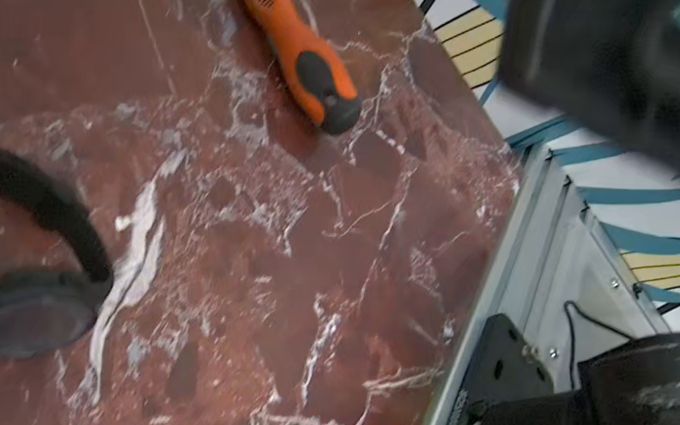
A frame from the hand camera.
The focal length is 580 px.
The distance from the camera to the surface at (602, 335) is 22 in.
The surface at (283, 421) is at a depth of 11 in.
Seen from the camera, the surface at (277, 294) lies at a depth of 12 in.
